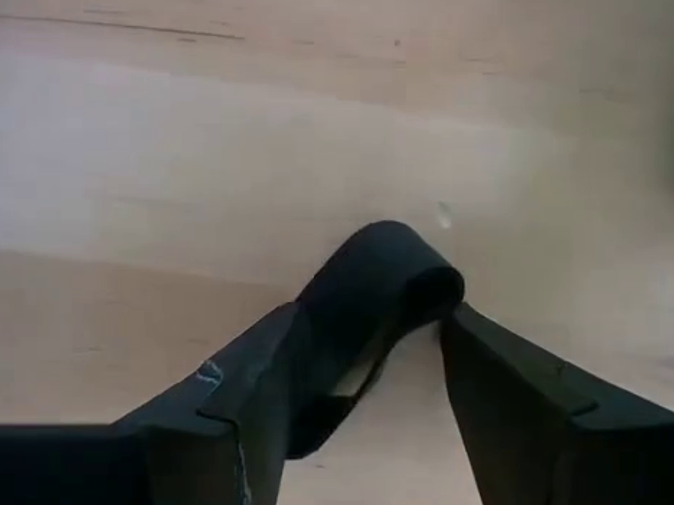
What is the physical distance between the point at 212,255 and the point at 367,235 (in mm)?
36

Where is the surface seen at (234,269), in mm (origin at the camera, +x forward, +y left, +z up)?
(108, 24, -4)

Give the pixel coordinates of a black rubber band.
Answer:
[383,287]

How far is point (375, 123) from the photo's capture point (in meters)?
0.102

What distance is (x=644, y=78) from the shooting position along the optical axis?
0.101m

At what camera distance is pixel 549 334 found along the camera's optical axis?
113 mm

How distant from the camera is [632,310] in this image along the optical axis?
0.113m

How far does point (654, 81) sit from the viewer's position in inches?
4.00

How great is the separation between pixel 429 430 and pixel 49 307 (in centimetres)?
9.6

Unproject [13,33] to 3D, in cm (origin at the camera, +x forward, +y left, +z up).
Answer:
(9.6, 6.8, 4.6)

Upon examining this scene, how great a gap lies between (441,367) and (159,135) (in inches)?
3.32

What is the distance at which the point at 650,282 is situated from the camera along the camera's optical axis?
11.1cm

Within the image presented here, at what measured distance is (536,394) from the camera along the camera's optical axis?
0.222 feet

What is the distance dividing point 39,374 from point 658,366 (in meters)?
0.151

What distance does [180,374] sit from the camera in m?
0.113
